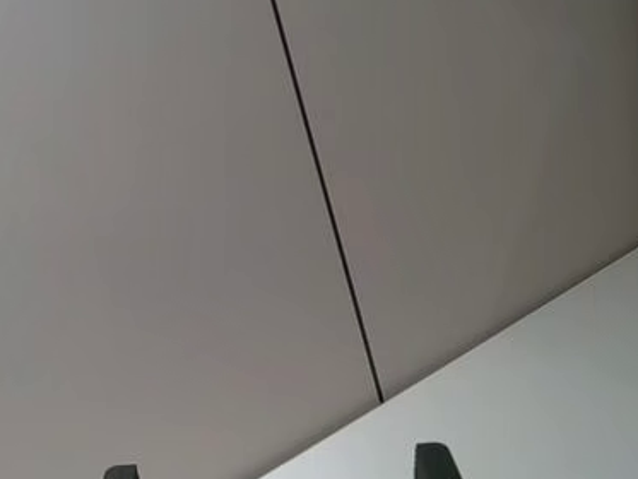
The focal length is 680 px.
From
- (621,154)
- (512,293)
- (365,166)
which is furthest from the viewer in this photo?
(621,154)

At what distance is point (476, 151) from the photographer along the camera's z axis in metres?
0.638

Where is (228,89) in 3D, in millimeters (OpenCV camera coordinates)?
(-68, -111, 499)

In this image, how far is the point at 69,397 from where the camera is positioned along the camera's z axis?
465 mm

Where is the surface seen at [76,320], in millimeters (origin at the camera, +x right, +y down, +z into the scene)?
(-171, 57, 461)

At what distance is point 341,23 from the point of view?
0.542 m

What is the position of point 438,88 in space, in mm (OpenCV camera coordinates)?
(103, -132, 604)

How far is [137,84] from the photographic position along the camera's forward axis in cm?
46.2

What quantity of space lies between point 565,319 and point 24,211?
502 mm

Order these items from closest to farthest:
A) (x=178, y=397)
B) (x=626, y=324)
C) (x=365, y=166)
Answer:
(x=178, y=397) → (x=365, y=166) → (x=626, y=324)

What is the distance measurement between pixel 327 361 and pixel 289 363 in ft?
0.123

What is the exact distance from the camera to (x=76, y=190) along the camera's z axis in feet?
1.473

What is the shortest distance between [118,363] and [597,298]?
1.556ft

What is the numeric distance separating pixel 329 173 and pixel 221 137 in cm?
10.0

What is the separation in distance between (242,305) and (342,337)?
105 millimetres

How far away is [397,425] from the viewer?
573 millimetres

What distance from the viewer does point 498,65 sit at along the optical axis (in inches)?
25.03

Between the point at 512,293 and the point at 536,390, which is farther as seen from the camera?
the point at 512,293

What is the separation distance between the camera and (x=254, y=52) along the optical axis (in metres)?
0.506

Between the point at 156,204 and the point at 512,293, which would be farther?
the point at 512,293

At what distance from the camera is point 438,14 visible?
1.940ft

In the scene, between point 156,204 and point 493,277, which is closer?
point 156,204

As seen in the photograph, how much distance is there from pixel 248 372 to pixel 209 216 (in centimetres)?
13.3
